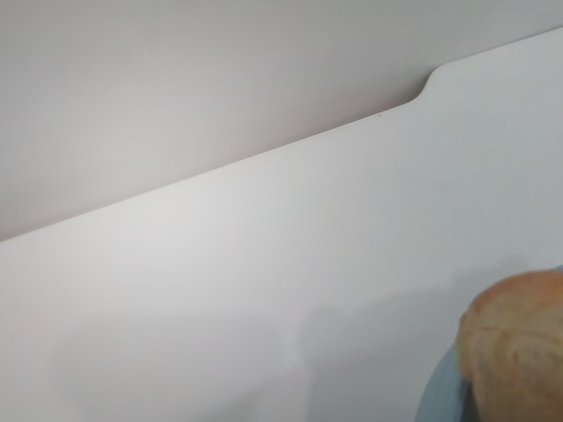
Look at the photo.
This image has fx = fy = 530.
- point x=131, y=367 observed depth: 0.254 m
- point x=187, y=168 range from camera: 0.353 m
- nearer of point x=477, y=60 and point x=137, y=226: point x=137, y=226
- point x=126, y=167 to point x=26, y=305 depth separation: 0.058 m
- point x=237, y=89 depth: 0.321 m
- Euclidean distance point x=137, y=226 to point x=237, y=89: 0.100 m
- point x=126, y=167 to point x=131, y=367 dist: 0.124 m
